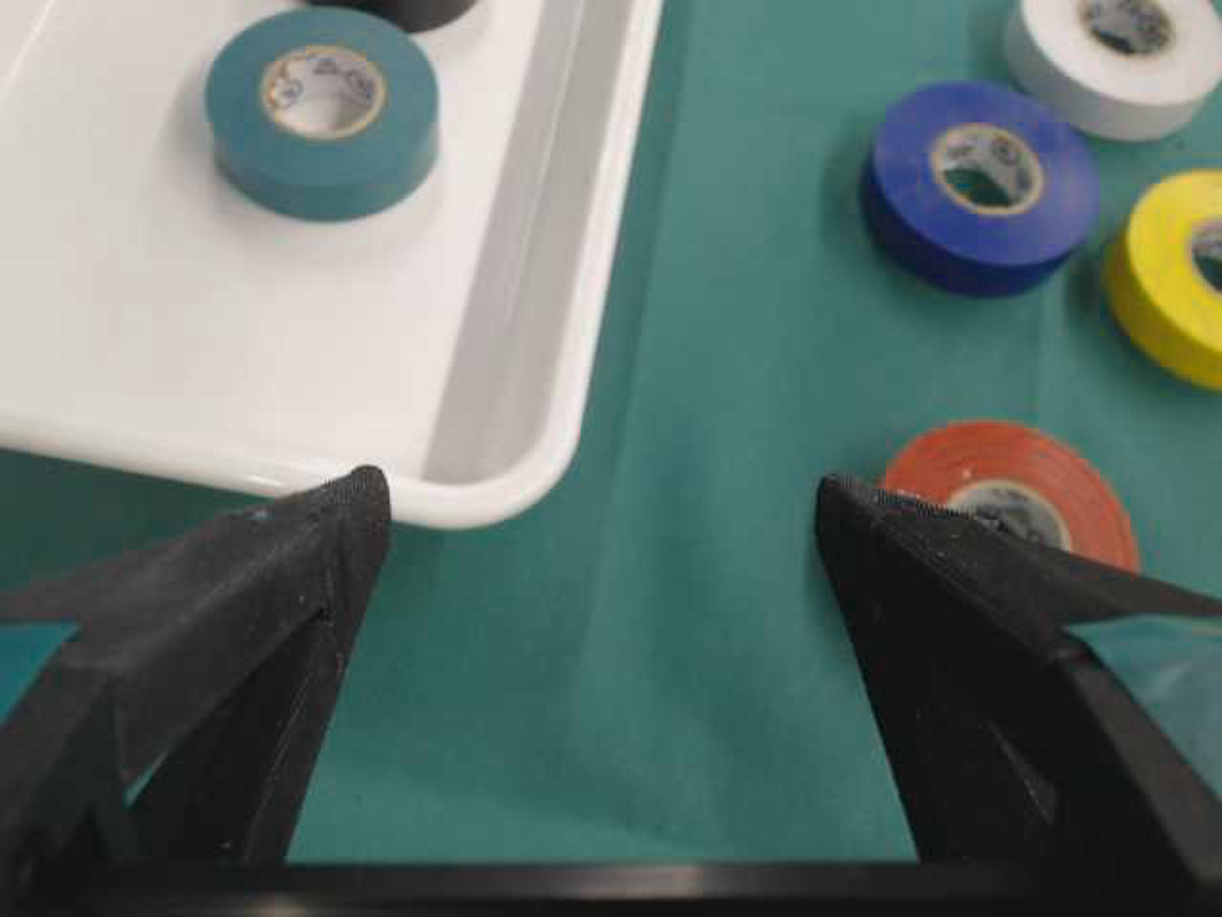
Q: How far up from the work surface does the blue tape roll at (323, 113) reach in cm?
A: ~2.1 cm
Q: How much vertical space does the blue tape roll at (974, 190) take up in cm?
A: ~2.0 cm
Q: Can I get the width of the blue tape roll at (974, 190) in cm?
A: ~7.3 cm
